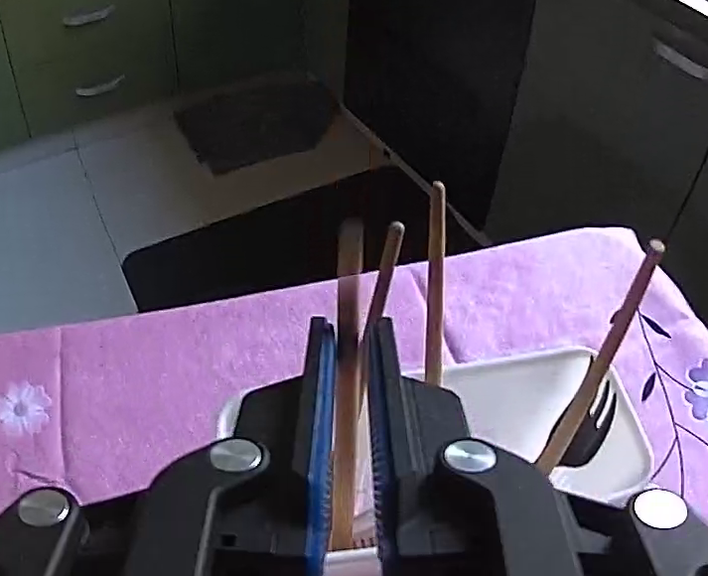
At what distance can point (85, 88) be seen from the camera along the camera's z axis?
5.054ft

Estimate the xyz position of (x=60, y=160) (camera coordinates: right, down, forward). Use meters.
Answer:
(-0.871, -0.353, 1.630)

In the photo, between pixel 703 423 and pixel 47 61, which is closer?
pixel 703 423

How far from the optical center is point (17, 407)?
35.9 centimetres

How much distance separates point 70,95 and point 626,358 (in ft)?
5.278

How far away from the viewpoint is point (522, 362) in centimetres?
22.5

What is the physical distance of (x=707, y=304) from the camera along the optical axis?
0.895 metres

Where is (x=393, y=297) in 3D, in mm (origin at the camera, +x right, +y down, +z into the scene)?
(29, 7, 443)

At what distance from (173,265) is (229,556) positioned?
4.579ft

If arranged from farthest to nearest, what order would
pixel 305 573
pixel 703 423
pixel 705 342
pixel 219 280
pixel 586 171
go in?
pixel 219 280 → pixel 586 171 → pixel 705 342 → pixel 703 423 → pixel 305 573

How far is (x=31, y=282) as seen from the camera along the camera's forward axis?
4.356ft

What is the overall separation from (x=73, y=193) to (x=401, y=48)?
963 millimetres

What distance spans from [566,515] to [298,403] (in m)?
0.047

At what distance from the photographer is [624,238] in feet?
1.633

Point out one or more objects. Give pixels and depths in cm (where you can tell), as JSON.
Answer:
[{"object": "pink flowered cloth", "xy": [116, 382], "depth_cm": 38.2}, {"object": "dark fork", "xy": [598, 422], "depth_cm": 21.1}, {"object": "white utensil holder", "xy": [563, 382]}, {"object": "wooden chopstick", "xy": [350, 333], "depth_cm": 13.0}]

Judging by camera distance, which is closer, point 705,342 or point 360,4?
point 705,342

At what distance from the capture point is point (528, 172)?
1175 millimetres

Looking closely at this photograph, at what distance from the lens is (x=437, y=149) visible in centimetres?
143.1
